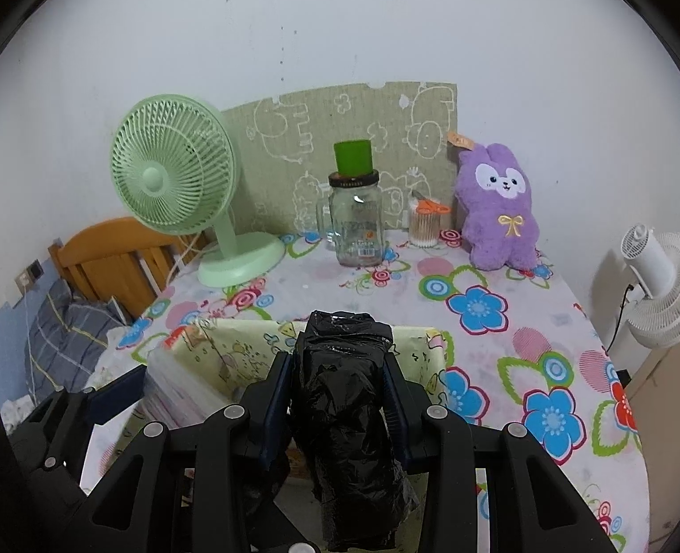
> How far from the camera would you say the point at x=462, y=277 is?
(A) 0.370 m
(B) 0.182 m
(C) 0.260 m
A
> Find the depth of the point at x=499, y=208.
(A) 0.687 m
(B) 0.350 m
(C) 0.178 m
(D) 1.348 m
B
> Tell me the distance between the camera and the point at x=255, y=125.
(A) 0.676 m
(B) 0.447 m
B
